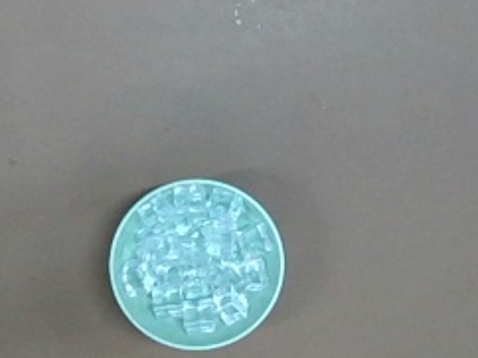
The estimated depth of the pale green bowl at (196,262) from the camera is 23.8 in.
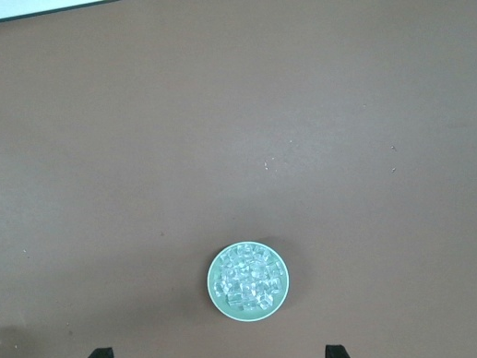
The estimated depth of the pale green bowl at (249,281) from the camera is 23.9 in.
